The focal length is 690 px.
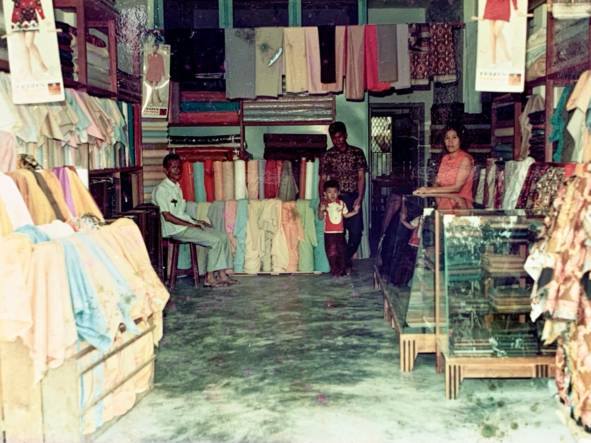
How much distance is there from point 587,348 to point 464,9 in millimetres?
5858

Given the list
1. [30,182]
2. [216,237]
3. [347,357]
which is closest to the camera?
[30,182]

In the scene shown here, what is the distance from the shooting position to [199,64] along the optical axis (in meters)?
7.82

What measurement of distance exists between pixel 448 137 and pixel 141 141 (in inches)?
134

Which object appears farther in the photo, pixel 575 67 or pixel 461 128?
pixel 461 128

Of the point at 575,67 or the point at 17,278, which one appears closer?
the point at 17,278

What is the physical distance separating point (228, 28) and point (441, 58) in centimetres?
246

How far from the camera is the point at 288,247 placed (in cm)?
777

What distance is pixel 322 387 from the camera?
400cm

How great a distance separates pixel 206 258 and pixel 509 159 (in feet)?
11.0

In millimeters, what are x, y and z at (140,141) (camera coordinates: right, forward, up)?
(-1656, 7316, 858)

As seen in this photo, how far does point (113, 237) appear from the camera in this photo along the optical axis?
11.8ft

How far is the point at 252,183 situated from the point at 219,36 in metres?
1.70

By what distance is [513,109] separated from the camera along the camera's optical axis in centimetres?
662

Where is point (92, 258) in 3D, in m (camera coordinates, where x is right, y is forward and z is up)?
(-0.97, 3.27, -0.18)

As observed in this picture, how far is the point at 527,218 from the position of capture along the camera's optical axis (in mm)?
3781

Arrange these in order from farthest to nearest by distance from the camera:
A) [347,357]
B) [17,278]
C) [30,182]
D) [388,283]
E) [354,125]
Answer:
[354,125], [388,283], [347,357], [30,182], [17,278]

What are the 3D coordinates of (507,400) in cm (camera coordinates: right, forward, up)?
(115, 373, -97)

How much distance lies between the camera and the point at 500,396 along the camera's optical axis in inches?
149

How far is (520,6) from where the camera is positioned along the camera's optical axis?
13.6 feet

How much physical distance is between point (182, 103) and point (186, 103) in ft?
0.16

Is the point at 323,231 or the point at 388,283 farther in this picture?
the point at 323,231

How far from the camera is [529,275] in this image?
3516 millimetres
